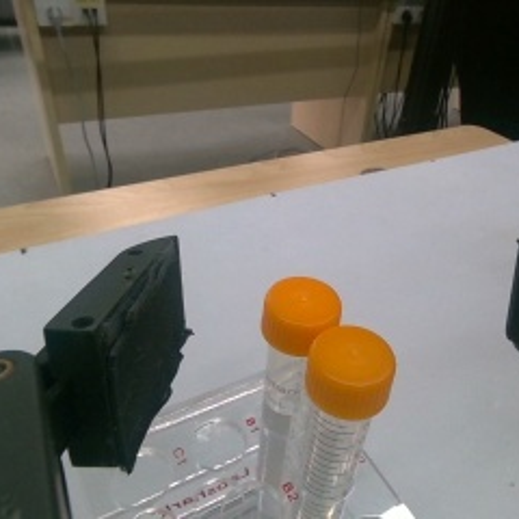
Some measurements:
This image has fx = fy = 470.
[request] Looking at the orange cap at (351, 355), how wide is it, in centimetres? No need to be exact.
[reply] around 2 cm
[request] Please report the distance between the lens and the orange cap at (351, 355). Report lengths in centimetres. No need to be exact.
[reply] around 11 cm
